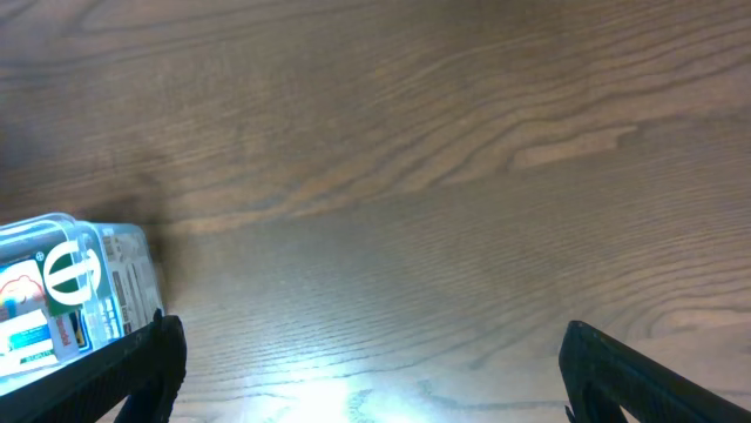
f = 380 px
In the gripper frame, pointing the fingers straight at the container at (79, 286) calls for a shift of 25.5 cm to the left and 12.4 cm down.
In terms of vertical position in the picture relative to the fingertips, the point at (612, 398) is further down.
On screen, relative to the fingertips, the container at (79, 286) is higher.
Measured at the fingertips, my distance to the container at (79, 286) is 34.5 cm.
